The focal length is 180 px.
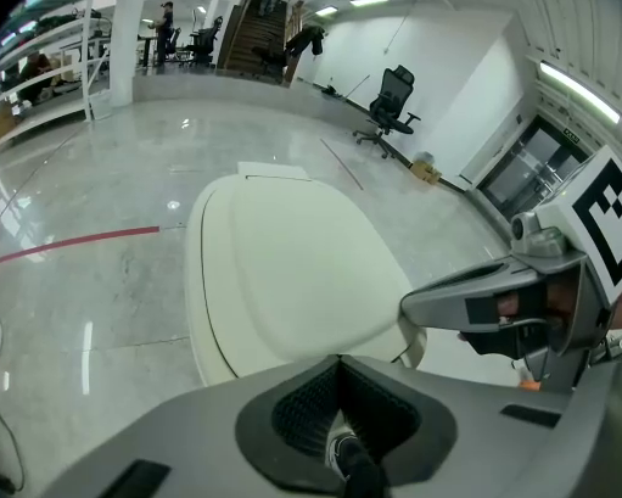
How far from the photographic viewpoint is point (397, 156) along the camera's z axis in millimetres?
2406

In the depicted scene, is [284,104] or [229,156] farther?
[284,104]

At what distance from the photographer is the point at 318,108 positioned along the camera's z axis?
227.0 centimetres

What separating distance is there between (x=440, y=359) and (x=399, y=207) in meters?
1.06

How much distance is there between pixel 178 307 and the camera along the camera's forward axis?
0.43 metres

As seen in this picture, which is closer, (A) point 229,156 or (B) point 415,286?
(B) point 415,286

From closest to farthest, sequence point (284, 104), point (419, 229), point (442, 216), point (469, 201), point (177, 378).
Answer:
point (177, 378), point (419, 229), point (442, 216), point (284, 104), point (469, 201)

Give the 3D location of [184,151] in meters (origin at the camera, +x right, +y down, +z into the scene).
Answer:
(-0.736, -0.570, 0.918)

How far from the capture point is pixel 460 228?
1.60 metres

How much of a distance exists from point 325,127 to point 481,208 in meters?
3.48

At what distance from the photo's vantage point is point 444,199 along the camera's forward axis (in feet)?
6.91

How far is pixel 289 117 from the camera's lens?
6.478 feet

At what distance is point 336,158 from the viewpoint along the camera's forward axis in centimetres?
146.7

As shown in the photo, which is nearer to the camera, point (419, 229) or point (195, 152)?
point (195, 152)

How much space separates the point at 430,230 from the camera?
1.23m

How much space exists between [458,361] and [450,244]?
0.99 m

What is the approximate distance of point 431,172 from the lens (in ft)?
7.17

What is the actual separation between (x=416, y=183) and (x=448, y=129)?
1.00 m

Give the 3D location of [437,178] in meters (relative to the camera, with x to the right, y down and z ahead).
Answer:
(1.812, -1.088, 2.249)

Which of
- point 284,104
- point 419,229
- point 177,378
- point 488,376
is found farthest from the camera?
point 284,104

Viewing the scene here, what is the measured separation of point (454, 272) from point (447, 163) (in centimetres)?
240.1

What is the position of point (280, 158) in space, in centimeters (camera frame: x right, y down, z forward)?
(-20.5, -58.7, 115.1)

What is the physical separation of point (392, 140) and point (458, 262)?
2.21 m
